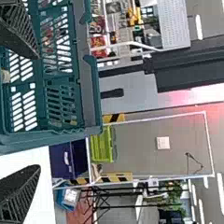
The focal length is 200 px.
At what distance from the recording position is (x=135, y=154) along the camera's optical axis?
7.059 ft

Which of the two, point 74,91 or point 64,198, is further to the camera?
point 64,198

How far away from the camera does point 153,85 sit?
6.972 feet

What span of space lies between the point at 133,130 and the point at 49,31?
1.77m

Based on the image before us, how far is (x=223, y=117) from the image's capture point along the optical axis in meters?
1.95

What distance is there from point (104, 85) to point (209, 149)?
128.7cm

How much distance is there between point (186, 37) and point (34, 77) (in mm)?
1237

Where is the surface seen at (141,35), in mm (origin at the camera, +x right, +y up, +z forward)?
(1113, 2869, 7571)

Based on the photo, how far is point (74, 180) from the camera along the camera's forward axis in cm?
233.7

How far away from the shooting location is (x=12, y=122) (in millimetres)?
506

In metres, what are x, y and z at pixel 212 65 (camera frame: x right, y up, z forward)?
(0.685, 0.315, 1.345)

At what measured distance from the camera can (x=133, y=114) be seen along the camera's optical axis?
2.19m

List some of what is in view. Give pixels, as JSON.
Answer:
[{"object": "basket", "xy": [37, 140]}]

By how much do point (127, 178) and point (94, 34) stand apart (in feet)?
4.78

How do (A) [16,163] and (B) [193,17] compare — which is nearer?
(A) [16,163]

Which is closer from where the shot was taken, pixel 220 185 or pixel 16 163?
pixel 16 163

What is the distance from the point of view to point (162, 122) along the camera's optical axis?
6.896 ft

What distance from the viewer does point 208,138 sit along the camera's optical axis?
187.9 centimetres
